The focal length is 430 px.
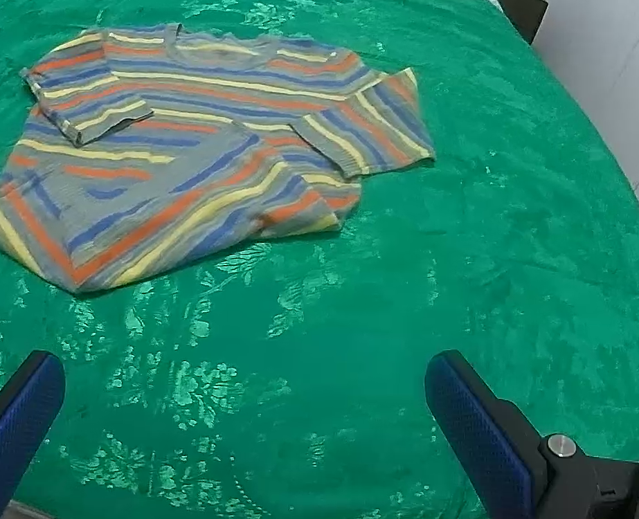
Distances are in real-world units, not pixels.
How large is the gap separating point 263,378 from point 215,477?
7.8 centimetres

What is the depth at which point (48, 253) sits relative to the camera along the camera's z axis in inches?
11.71

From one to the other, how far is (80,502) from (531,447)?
276 mm

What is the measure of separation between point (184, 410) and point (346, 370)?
0.118 metres

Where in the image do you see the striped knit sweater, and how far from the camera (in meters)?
[194,157], 0.393 meters

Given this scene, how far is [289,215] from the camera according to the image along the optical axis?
1.185 ft

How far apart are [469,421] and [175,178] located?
13.45 inches

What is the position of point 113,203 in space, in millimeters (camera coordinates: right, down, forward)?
(-179, -49, 342)

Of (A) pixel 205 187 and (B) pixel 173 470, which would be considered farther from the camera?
(A) pixel 205 187

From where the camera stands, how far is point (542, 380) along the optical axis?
0.339 m

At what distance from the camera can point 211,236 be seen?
1.121 ft

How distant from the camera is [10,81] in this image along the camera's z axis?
407mm

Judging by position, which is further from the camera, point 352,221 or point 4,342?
point 352,221

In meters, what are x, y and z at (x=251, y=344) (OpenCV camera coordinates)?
(-0.047, 0.062, 0.302)

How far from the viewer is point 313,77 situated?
0.517 m

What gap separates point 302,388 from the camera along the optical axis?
0.293 meters

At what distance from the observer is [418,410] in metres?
0.302

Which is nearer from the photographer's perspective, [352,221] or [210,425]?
[210,425]
